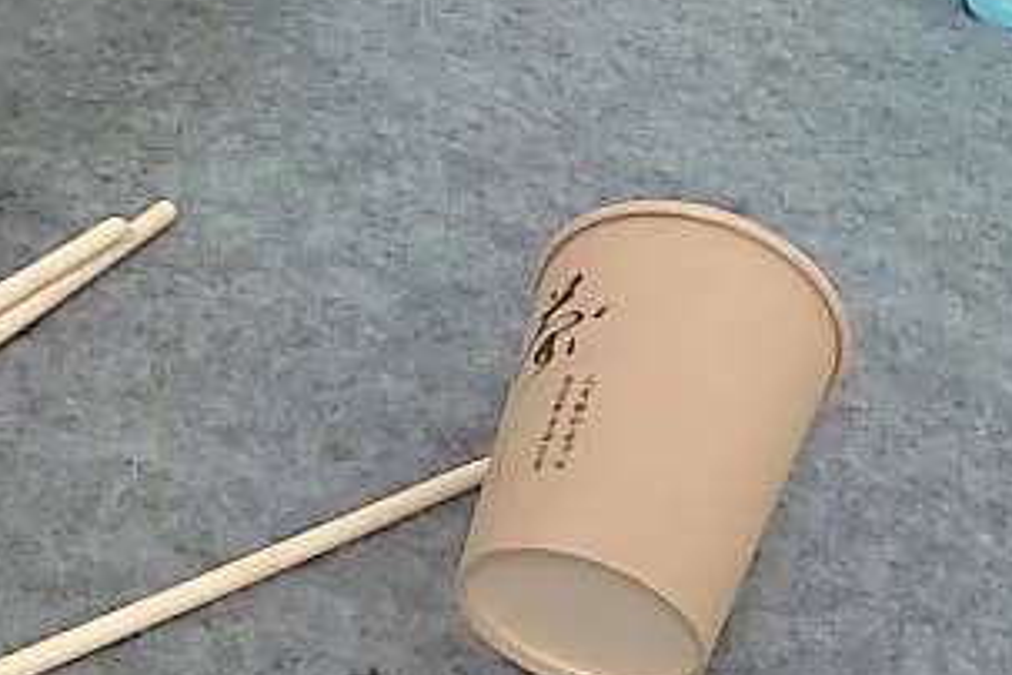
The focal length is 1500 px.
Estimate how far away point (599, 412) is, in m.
0.306
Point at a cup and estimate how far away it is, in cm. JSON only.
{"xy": [649, 446], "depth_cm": 30.2}
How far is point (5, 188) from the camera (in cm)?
37.7
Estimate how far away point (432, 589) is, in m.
0.333
